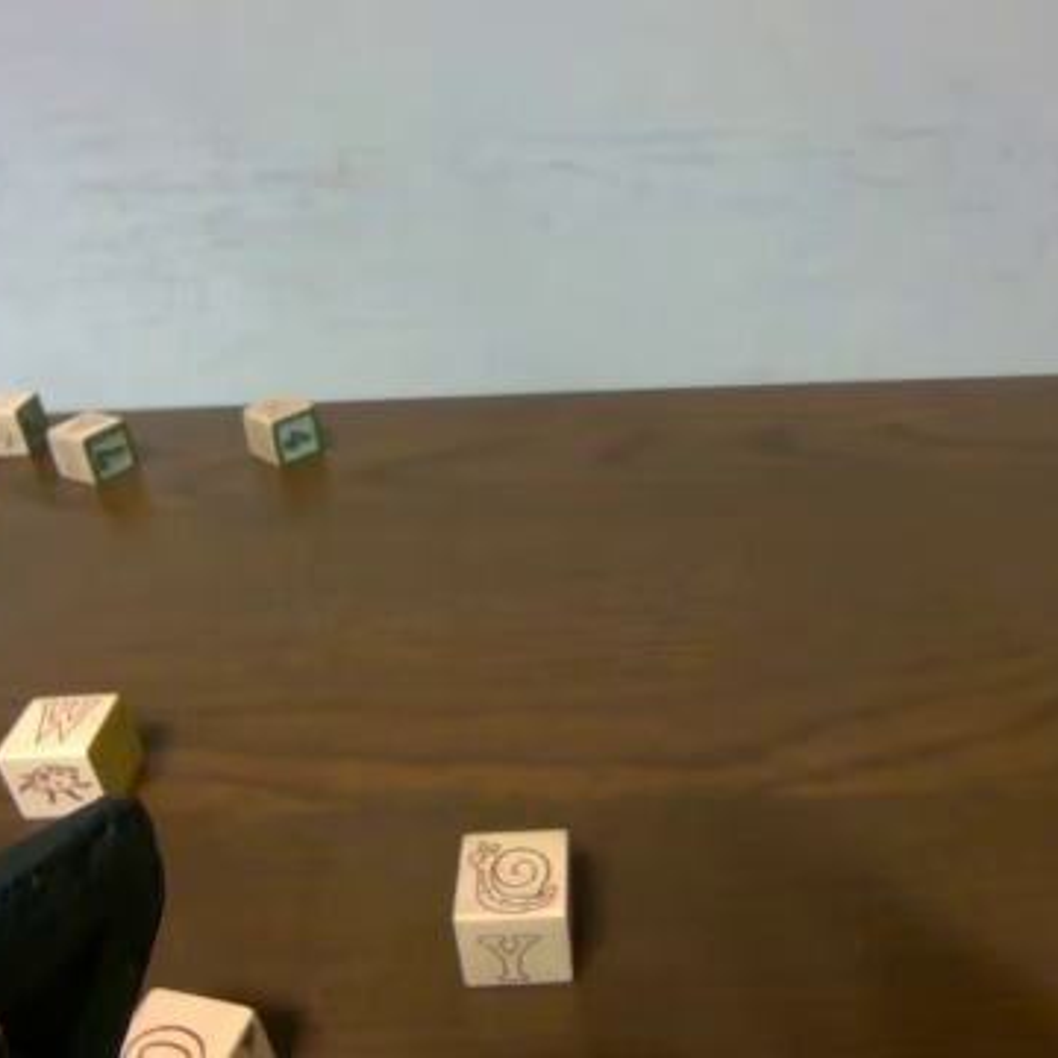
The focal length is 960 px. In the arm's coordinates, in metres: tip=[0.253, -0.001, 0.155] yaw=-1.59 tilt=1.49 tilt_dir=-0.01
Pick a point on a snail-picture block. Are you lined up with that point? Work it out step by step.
Snail-picture block: pixel (512, 865)
Where the gripper would land if it went straight down: below the image
Gap right in the image ≈ -0.035 m
Gap up in the image ≈ 0.115 m
Image right, in the arm's axes = (cos(yaw), sin(yaw)) = (cos(-1.59), sin(-1.59)) = (-0.019, -1.000)
Image up, in the arm's axes = (-sin(yaw), cos(yaw)) = (1.000, -0.019)
Move = gap right * image right + gap up * image up = -0.035 * (-0.019, -1.000) + 0.115 * (1.000, -0.019) = (0.116, 0.033) m
Target = tip + move = (0.253, -0.001) + (0.116, 0.033) = (0.369, 0.032) m
Distance to move = sqrt(0.116^2 + 0.033^2) = 0.121 m
Lined up (within 0.02 m)? 0.121 >= 0.02, so no
